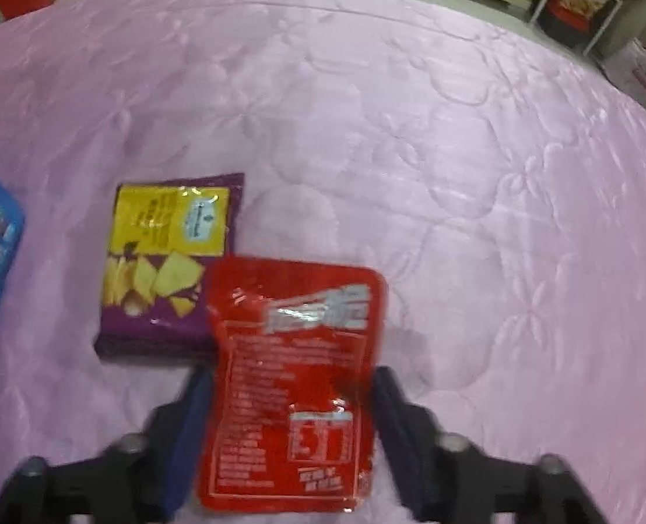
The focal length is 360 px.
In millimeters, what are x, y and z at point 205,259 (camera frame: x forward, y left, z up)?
(116, 39, 1)

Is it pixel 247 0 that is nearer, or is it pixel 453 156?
pixel 453 156

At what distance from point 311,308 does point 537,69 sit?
24.8cm

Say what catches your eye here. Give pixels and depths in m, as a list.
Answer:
- red snack packet (295, 401): 0.110 m
- pink tablecloth (464, 150): 0.165 m

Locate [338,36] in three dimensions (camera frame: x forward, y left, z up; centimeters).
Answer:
(18.8, -1.2, 13.8)

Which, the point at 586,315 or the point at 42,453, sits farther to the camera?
the point at 586,315

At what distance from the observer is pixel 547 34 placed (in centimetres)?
99.1

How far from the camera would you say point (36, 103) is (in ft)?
0.52

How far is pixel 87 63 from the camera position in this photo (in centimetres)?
17.2

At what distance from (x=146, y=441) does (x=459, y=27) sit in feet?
0.97

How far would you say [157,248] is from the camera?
0.11 m

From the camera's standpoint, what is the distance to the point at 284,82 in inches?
6.69

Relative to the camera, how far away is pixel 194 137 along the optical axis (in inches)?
6.04

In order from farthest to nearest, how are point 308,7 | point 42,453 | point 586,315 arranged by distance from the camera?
1. point 308,7
2. point 586,315
3. point 42,453

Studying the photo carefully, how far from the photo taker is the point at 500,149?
169 mm

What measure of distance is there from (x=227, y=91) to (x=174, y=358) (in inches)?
5.24

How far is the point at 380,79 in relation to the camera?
0.18 meters

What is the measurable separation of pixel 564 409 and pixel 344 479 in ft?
0.35
